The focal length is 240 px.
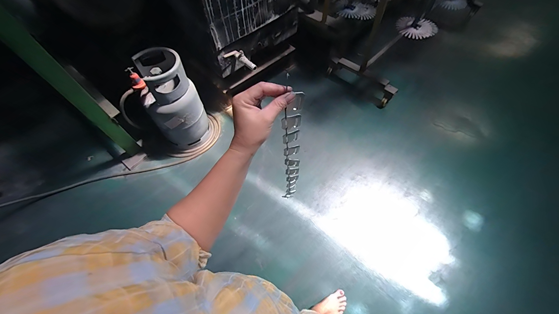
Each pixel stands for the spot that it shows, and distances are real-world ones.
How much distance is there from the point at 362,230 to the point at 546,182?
136.0cm

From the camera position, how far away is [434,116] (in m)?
1.69

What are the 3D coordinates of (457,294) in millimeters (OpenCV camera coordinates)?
(871, 672, 1164)

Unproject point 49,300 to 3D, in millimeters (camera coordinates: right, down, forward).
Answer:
(-143, 89, 148)

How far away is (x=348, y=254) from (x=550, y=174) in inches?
63.35

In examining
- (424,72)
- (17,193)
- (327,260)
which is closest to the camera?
(327,260)

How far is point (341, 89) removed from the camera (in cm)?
182.9

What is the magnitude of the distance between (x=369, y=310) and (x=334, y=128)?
3.639 feet

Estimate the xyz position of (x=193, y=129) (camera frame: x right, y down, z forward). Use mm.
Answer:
(-533, -171, 1481)

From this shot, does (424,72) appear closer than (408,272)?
No

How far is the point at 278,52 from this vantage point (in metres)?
1.77

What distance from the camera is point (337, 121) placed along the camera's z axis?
174.4 centimetres

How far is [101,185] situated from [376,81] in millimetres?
1943

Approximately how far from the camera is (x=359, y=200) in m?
1.40

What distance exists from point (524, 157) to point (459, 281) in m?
1.26

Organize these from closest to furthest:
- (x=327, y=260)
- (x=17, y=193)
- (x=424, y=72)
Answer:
1. (x=327, y=260)
2. (x=17, y=193)
3. (x=424, y=72)

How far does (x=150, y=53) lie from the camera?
1.25 m

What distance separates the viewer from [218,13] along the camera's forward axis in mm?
1228

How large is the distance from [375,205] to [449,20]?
6.506 feet

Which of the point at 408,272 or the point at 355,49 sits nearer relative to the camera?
the point at 408,272

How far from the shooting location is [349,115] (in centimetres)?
175.0

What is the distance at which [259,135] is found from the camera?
35.4 cm
